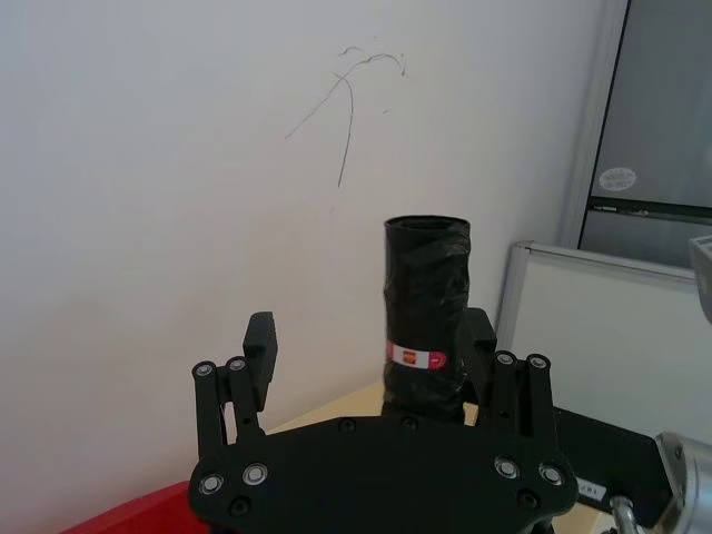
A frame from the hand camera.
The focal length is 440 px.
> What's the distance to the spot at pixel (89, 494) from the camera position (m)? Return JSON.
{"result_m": 0.327}
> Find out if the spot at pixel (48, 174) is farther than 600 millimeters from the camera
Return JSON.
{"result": false}
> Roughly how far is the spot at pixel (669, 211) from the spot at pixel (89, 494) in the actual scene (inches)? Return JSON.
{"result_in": 41.0}
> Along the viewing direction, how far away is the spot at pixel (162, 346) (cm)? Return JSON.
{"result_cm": 34.4}
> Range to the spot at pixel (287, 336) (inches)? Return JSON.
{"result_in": 17.2}
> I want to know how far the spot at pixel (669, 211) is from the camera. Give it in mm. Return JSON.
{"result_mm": 878}
